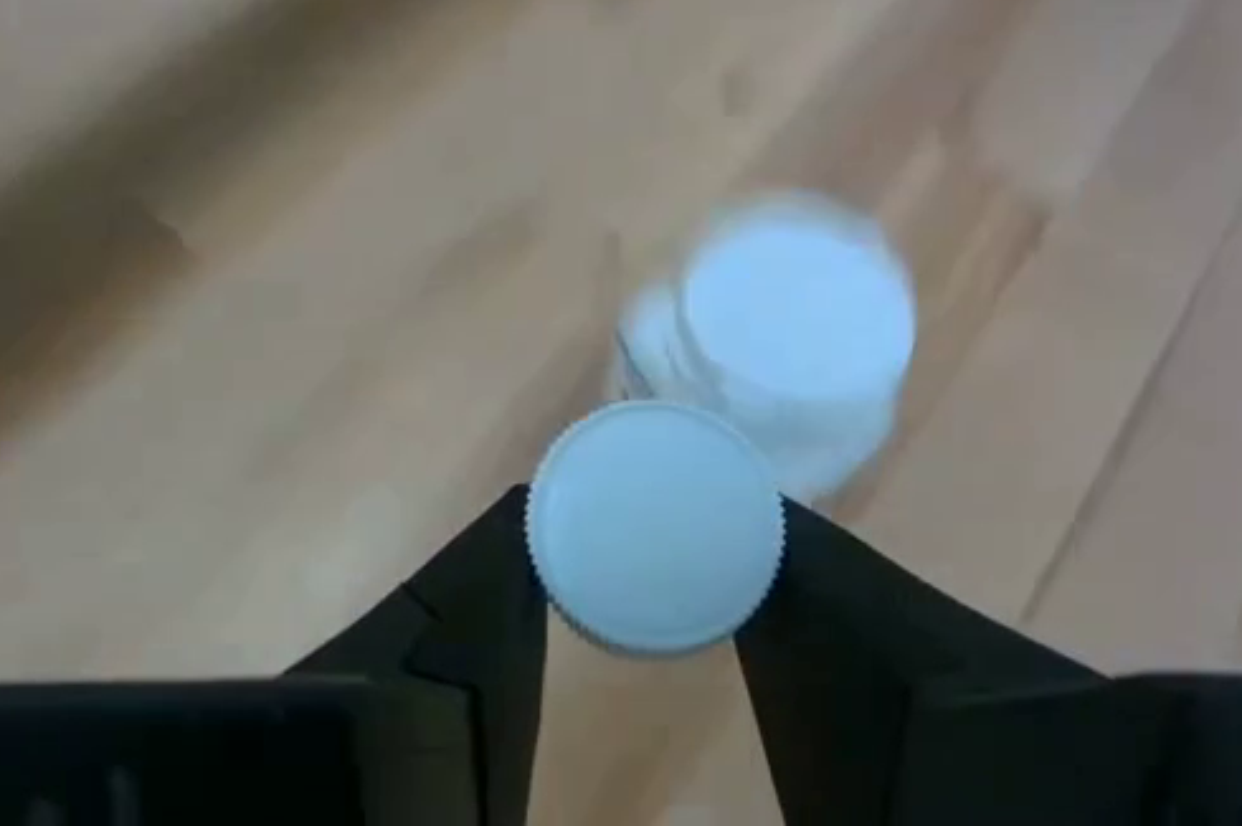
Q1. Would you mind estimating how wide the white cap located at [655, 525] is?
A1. 2.6 centimeters

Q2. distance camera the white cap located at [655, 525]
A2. 8.3 centimeters

